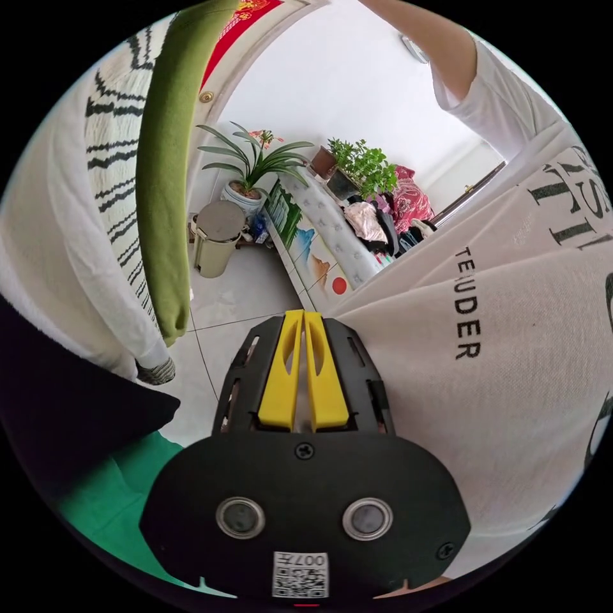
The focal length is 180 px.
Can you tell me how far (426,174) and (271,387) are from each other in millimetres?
2556

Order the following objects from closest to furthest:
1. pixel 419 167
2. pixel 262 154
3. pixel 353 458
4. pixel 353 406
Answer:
1. pixel 353 458
2. pixel 353 406
3. pixel 262 154
4. pixel 419 167

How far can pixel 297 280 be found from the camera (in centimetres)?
131.1

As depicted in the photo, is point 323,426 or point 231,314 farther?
point 231,314

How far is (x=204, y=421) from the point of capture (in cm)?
85.8

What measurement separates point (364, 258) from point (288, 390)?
940 millimetres

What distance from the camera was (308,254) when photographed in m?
1.185

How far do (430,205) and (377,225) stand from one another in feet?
4.882

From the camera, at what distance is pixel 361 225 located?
35.32 inches

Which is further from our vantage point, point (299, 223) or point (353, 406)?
point (299, 223)

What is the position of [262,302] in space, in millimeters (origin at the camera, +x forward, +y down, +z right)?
(1396, -72, -370)

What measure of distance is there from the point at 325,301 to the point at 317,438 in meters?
1.121

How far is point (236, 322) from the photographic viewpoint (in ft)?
4.025

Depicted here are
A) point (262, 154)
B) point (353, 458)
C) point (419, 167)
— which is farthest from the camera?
point (419, 167)

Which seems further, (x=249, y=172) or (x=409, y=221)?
(x=409, y=221)

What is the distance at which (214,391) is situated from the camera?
97.2cm

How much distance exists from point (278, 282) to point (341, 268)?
0.702 metres

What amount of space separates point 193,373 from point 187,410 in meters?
0.235

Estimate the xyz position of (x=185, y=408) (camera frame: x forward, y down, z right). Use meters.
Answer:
(0.830, 0.576, -0.735)

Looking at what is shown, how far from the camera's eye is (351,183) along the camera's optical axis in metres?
0.958

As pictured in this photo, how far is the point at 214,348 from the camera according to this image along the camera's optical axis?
3.535ft

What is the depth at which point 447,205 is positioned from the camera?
1489 millimetres

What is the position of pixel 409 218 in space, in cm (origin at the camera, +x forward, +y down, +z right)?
(141.8, -88.2, 95.1)
